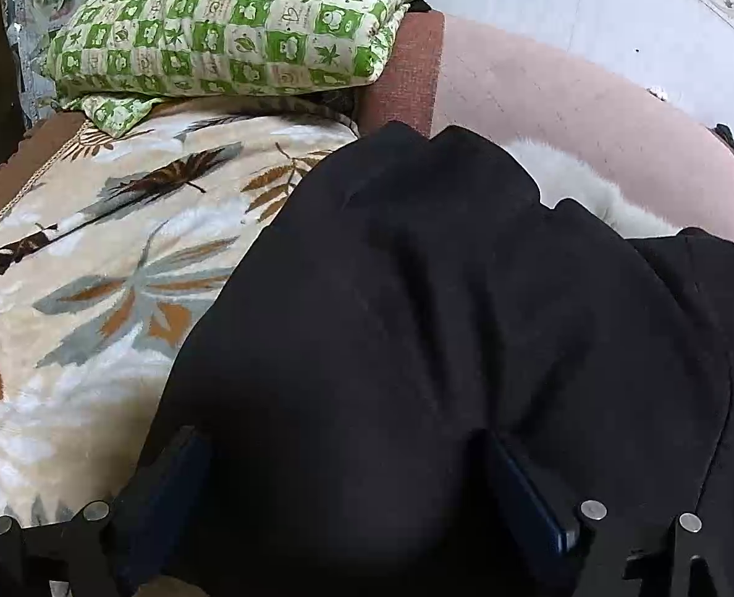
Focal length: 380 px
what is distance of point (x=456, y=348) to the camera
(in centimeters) Depth: 11.9 cm.
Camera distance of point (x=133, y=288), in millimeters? 229 mm.
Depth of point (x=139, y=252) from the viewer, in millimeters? Its depth is about 256 mm.
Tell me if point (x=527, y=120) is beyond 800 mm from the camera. no
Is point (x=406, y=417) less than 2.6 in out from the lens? no
